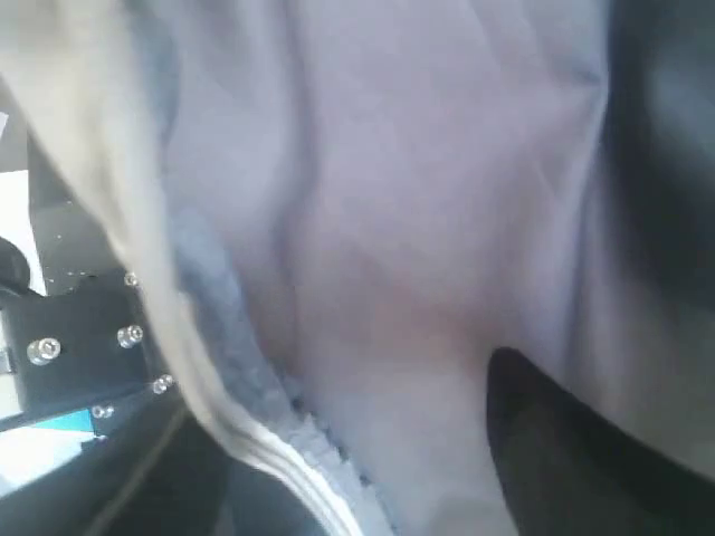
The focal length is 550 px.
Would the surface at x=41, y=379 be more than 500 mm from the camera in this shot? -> Nope
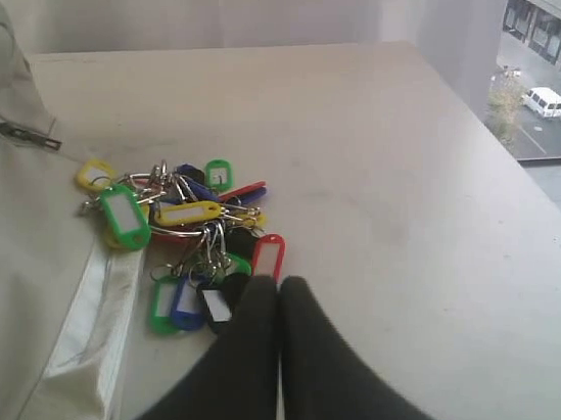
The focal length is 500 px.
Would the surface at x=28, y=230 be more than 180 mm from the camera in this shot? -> Yep
